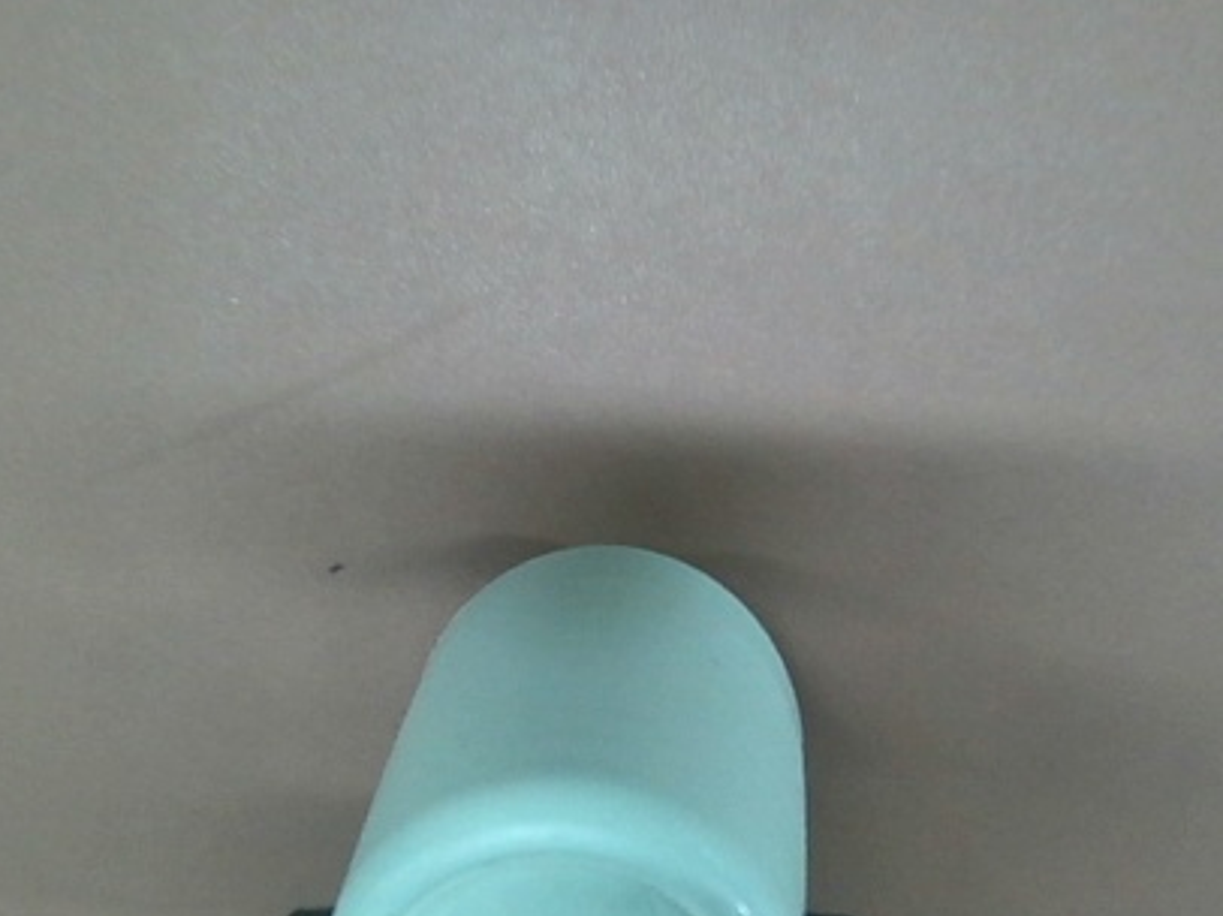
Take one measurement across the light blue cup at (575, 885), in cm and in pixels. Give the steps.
Real size ≈ 5.3 cm
Edges: (347, 879), (801, 892)
Apparent size = √((801 - 347)² + (892 - 879)²) = 454 px
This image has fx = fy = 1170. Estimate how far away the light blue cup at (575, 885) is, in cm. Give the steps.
Distance = focal length · real size / apparent size = 1170 · 5.3 / 454 = 13.7 cm
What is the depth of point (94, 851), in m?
0.231
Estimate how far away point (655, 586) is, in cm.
19.7
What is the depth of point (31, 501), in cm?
21.8
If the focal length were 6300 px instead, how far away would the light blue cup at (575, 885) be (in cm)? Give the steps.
Distance = focal length · real size / apparent size = 6300 · 5.3 / 454 = 73.5 cm
